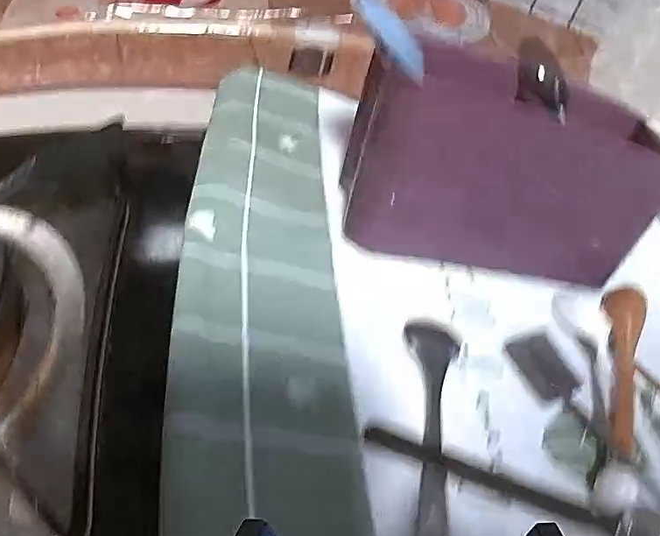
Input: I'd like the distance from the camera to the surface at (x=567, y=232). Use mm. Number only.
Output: 291
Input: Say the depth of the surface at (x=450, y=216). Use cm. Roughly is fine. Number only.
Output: 28
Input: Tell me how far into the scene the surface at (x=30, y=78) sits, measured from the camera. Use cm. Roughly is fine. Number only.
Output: 37
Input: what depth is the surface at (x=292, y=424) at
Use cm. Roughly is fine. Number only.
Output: 21
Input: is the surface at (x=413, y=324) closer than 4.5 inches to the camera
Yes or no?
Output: No
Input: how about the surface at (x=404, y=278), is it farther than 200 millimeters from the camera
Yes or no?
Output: Yes
